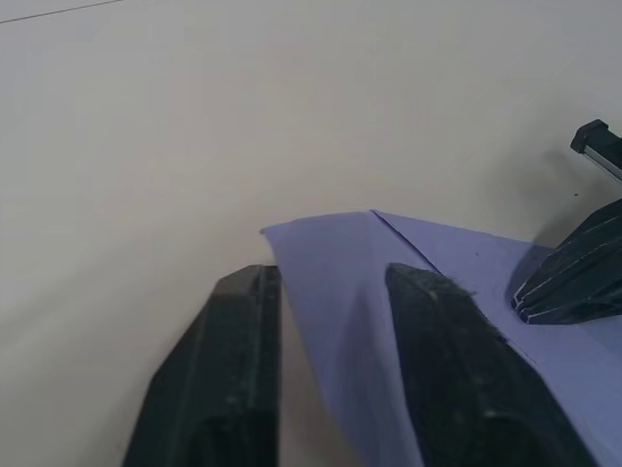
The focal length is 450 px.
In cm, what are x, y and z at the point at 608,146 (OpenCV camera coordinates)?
(11.0, -3.2, 16.8)

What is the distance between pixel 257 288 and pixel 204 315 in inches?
0.40

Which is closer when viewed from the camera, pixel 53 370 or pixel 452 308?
pixel 452 308

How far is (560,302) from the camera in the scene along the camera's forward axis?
4.89 inches

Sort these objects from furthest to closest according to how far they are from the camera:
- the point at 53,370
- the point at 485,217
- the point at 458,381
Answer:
the point at 485,217 > the point at 53,370 > the point at 458,381

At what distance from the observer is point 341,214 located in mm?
138

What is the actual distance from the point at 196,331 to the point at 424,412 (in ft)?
0.130

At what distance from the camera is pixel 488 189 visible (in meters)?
0.171

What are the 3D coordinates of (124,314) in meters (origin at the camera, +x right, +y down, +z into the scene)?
(-0.048, 0.021, 0.111)

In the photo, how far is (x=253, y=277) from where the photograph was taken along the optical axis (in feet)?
0.267

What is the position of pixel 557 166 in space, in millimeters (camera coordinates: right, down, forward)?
(104, -28, 192)

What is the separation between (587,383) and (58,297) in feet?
0.474

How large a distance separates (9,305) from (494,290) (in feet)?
0.427

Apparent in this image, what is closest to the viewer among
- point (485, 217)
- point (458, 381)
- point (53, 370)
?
point (458, 381)

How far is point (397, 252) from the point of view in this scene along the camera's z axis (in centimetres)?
13.0

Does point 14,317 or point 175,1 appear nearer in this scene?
point 14,317

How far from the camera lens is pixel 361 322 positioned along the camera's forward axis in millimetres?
110

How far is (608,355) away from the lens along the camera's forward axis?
0.132 meters

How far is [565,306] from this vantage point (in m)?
0.124

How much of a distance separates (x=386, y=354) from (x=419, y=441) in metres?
0.029

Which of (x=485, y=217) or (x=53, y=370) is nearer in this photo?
(x=53, y=370)

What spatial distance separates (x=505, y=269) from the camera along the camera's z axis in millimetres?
138
